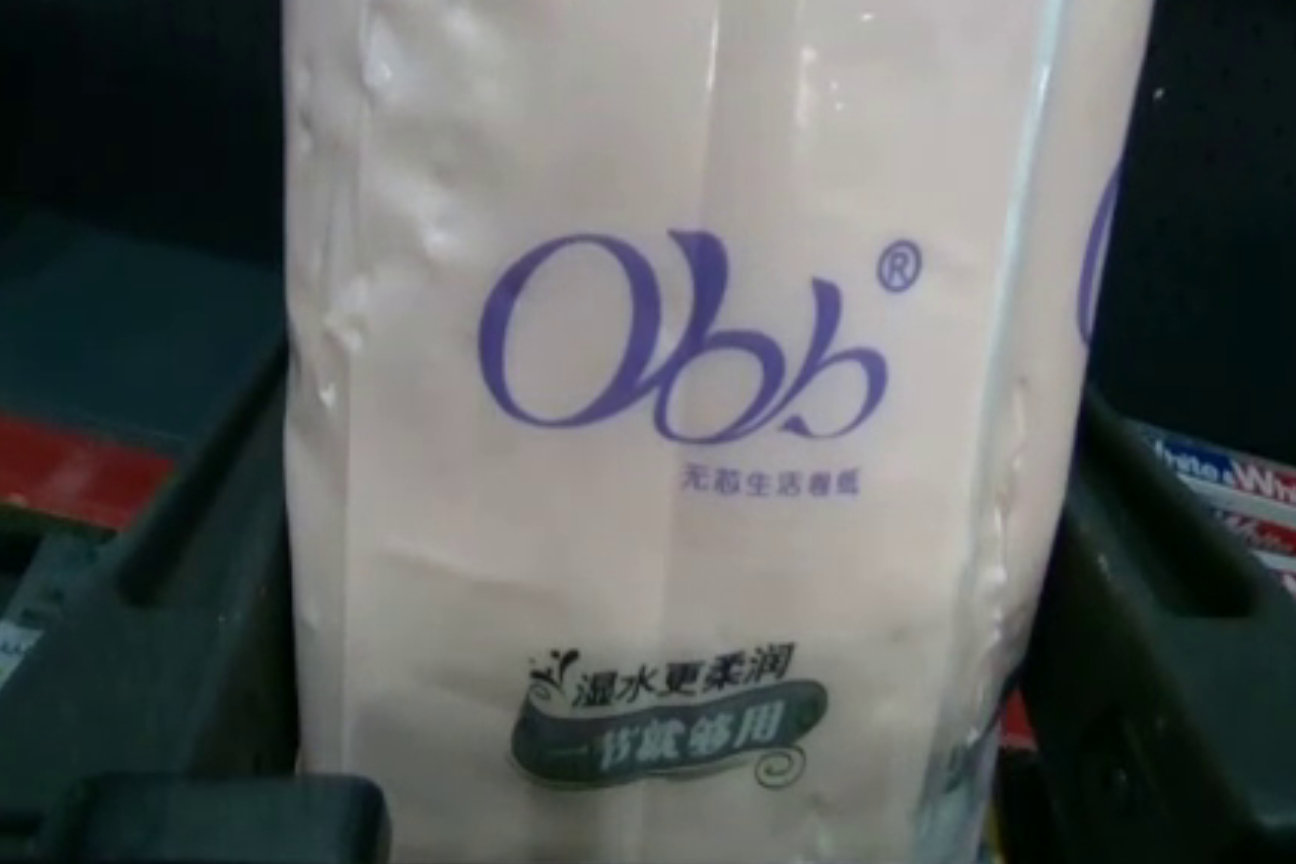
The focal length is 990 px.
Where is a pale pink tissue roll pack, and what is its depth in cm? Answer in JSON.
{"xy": [713, 47], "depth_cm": 6.7}
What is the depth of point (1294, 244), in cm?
58.9
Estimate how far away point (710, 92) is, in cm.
6.8
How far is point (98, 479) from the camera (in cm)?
44.6
